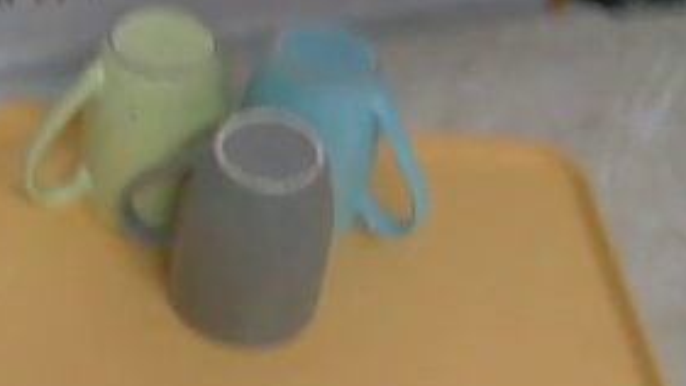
Query: If someone behind the camera can't find the pale mug @ <155, 89>, should I say check to the right or left of the blue mug @ <323, 76>?
a) left
b) right
Result: a
Query: Asked to hand over the left-hand one of the two as seen in the picture, which would you give, the blue mug @ <323, 76> or the pale mug @ <155, 89>?
a) the blue mug
b) the pale mug
Result: b
